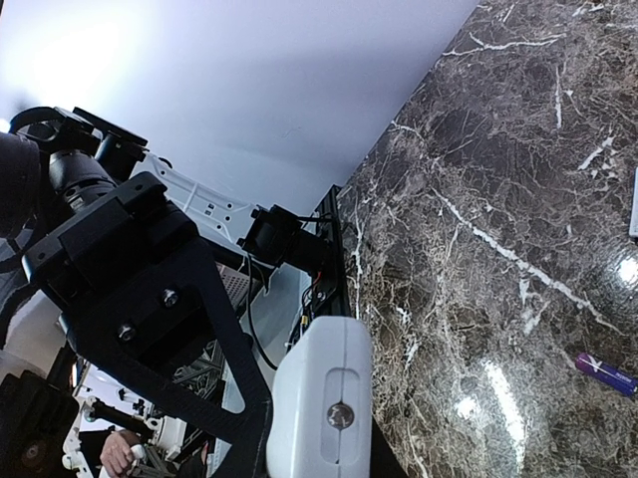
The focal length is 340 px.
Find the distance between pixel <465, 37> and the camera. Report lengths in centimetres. 45.9
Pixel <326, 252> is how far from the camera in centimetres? 55.3
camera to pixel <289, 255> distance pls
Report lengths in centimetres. 53.7
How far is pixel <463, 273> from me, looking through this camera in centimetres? 28.5
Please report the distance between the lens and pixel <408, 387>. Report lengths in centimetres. 28.0
